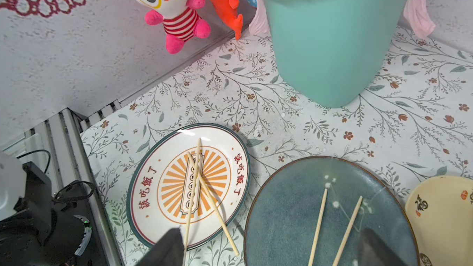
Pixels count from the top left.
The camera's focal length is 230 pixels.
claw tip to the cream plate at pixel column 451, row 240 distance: 12.9 inches.
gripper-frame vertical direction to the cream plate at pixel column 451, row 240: Down.
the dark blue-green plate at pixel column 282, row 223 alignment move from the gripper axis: 0.6 inches to the right, then 7.6 inches down.
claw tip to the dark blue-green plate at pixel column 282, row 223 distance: 10.1 inches.
